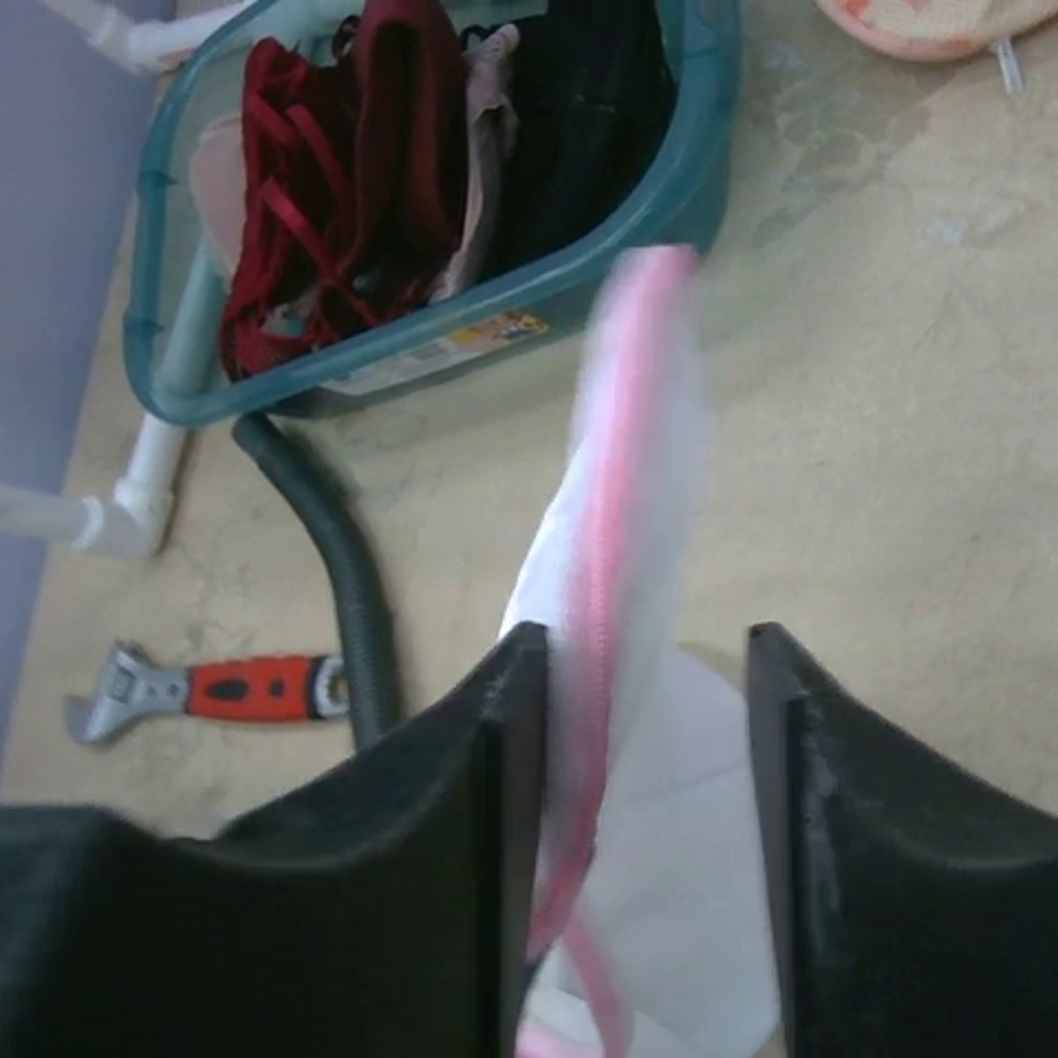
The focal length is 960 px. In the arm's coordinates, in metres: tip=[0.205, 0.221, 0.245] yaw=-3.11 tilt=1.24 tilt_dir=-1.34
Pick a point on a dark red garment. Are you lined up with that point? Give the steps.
Dark red garment: at (364, 153)
Spot straight below the gripper: (649, 642)
Offset right in the picture ~ -0.212 m
Offset up in the picture ~ 0.257 m
Picture right, in the arm's axes = (cos(yaw), sin(yaw)) = (cos(-3.11), sin(-3.11)) = (-1.000, -0.032)
Picture up, in the arm's axes = (-sin(yaw), cos(yaw)) = (0.032, -1.000)
Move = offset right * picture right + offset up * picture up = -0.212 * (-1.000, -0.032) + 0.257 * (0.032, -1.000) = (0.220, -0.250) m
Target = tip + move = (0.205, 0.221) + (0.220, -0.250) = (0.425, -0.029) m
Distance to move = sqrt(0.220**2 + (-0.250)**2) = 0.333 m
Lined up (within 0.02 m)? 0.333 >= 0.02, so no
